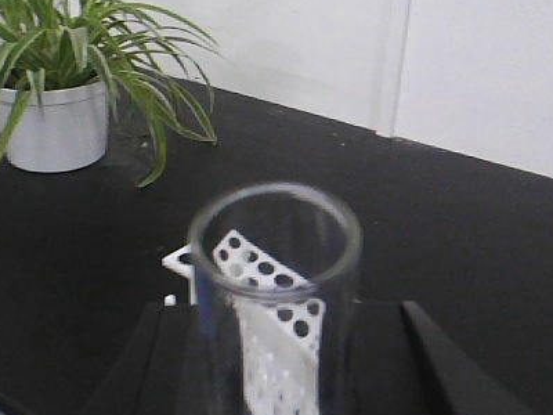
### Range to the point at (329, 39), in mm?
roughly 1127 millimeters

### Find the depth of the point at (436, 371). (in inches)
roughly 3.7 inches

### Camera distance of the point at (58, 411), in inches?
roughly 23.6 inches

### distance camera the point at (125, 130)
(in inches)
roughly 43.3 inches

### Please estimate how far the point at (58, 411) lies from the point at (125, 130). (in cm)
roughly 58.6 centimeters

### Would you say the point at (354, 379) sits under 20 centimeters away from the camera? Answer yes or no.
yes

